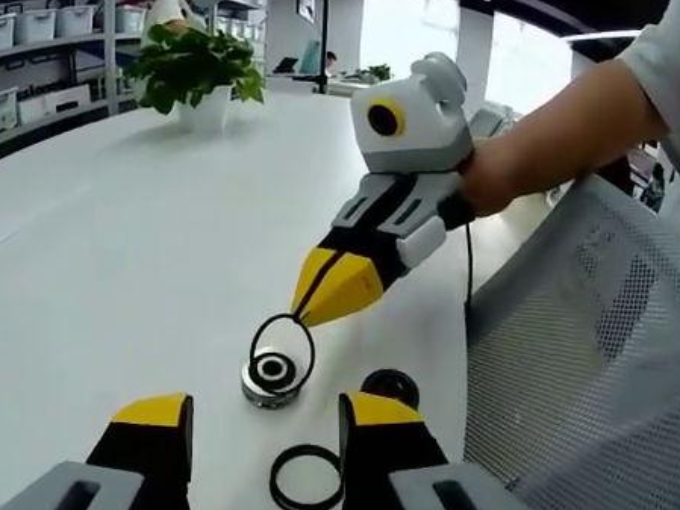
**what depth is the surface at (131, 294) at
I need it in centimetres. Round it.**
25 cm

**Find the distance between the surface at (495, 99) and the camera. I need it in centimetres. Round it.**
450 cm

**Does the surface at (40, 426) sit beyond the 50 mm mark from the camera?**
yes

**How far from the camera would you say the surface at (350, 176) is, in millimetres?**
573 mm

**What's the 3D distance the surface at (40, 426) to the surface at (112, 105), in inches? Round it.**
102 in

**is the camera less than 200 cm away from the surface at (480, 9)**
no

